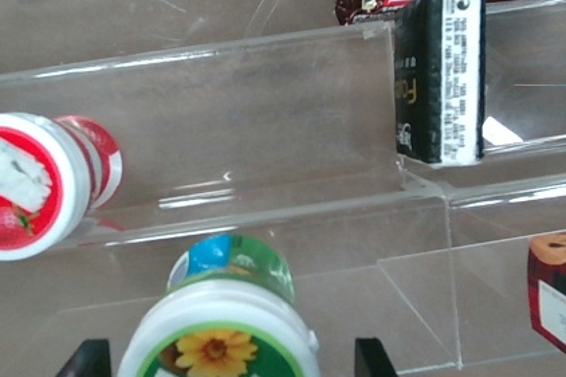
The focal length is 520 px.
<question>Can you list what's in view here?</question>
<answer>There are two round white-lidded containers, a black box, a dark red package at the right edge, part of another at the top, and clear plastic trays.</answer>
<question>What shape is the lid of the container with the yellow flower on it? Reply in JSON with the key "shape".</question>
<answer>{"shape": "round"}</answer>
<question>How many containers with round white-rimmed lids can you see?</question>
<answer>Two containers</answer>
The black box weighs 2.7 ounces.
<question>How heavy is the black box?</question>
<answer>The black box weighs 2.7 ounces.</answer>
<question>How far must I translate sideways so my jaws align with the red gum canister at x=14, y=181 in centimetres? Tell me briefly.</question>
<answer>Best guess: 8.1 centimetres left.</answer>
